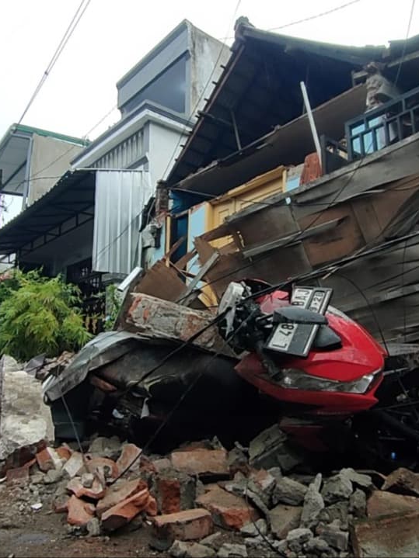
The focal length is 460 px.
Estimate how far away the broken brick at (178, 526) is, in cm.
213.9
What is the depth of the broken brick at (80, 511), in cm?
238.9
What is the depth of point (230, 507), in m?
2.344
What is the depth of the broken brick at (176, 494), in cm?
244.7
